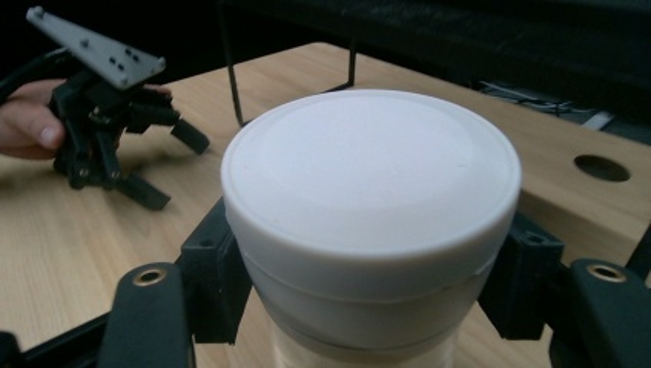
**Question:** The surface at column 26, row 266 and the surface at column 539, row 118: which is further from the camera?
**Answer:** The surface at column 539, row 118.

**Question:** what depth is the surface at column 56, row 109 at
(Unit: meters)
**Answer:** About 0.267m.

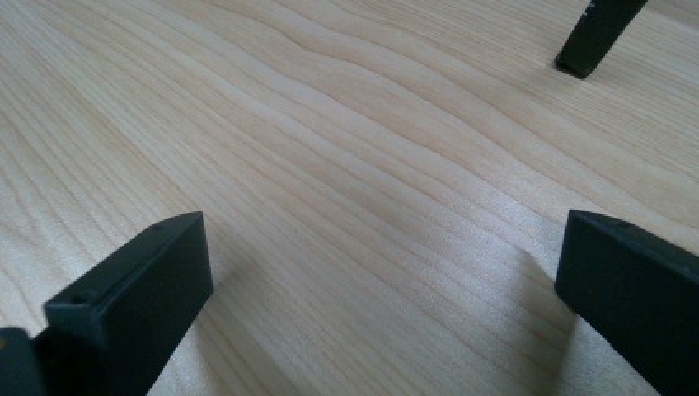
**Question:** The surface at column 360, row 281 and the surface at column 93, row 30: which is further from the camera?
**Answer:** The surface at column 93, row 30.

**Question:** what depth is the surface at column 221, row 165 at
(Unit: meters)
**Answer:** About 0.156m.

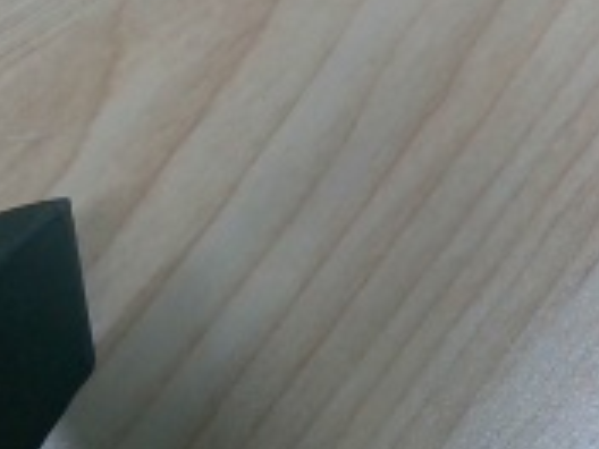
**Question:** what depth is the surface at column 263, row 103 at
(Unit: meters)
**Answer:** About 0.152m.

